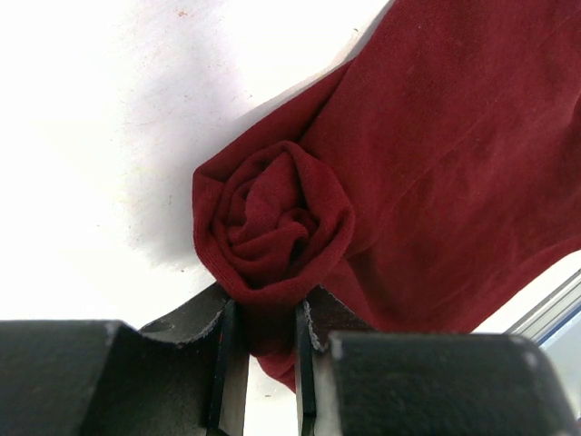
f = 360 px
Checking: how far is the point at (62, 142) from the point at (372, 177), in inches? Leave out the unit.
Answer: 4.5
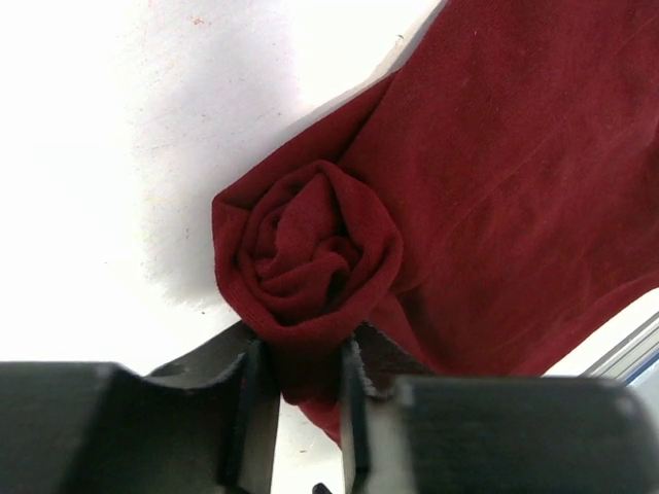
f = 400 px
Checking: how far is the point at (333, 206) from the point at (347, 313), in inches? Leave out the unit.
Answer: 1.4
